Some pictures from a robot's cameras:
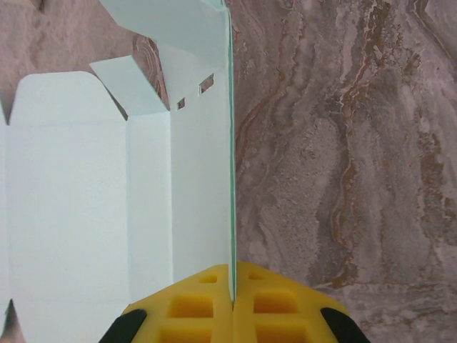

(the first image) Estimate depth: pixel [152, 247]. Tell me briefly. Roughly 23.1 cm.
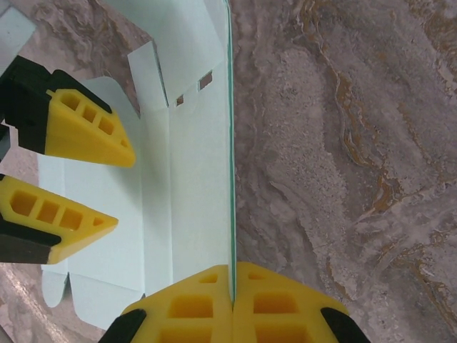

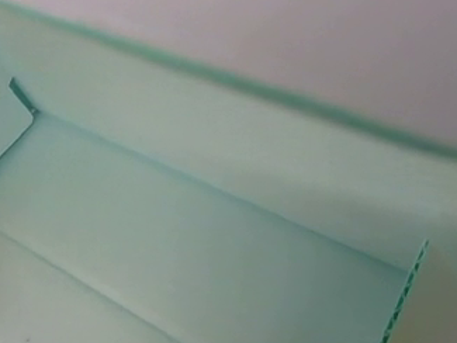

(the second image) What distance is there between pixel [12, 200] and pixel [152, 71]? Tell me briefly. About 11.0 cm.
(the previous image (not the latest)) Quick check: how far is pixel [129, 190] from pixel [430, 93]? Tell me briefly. approx 26.3 cm
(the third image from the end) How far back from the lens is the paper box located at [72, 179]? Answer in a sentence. The depth is 23.5 cm.
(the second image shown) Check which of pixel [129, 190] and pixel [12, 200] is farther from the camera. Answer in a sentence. Pixel [129, 190] is more distant.
